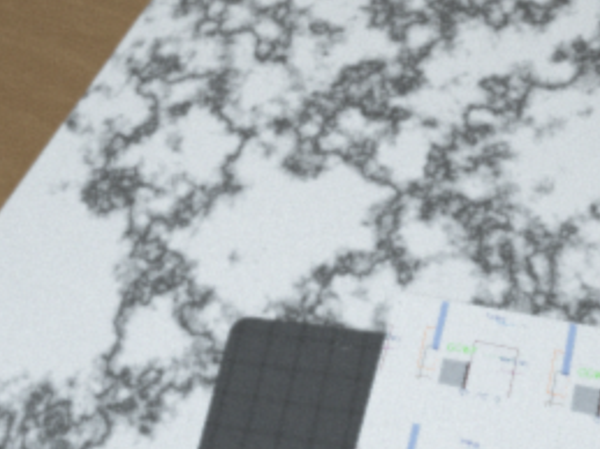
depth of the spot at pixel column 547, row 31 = 486 millimetres.
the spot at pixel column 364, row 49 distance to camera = 513 millimetres.
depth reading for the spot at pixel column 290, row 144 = 495 millimetres.
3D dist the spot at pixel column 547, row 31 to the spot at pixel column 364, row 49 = 108 millimetres.
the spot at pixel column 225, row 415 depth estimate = 430 millimetres.
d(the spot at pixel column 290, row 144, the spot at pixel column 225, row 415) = 159 millimetres.
